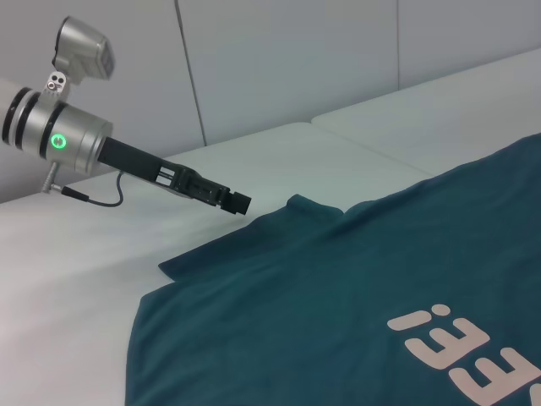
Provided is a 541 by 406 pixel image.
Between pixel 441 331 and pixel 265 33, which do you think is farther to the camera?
pixel 265 33

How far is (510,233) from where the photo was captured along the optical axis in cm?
47.7

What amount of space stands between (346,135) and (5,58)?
0.488 metres

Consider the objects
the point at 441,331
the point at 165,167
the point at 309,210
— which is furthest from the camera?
the point at 309,210

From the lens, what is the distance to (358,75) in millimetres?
920

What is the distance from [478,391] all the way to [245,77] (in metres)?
0.631

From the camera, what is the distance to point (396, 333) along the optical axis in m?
0.385

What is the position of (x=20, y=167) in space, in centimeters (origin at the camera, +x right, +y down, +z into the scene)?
(-37.7, -5.4, 76.4)

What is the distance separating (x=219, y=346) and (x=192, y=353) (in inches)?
0.84

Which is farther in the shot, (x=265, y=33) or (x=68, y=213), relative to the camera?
(x=265, y=33)

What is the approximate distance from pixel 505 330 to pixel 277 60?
0.602 metres

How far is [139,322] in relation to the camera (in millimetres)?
446

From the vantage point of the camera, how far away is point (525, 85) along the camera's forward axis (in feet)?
2.855

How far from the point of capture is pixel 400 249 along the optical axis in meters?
0.479

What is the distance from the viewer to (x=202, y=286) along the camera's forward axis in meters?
0.475

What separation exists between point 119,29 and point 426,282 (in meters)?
0.561

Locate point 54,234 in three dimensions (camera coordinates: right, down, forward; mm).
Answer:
(-270, 37, 630)

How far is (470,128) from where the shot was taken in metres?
0.734

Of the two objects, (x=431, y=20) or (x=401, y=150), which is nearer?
(x=401, y=150)

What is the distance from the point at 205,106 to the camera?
833mm

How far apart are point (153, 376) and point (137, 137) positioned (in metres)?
0.501

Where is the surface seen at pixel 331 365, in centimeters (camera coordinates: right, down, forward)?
(4.0, 11.5, 36.6)

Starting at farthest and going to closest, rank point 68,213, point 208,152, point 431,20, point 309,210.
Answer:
1. point 431,20
2. point 208,152
3. point 68,213
4. point 309,210
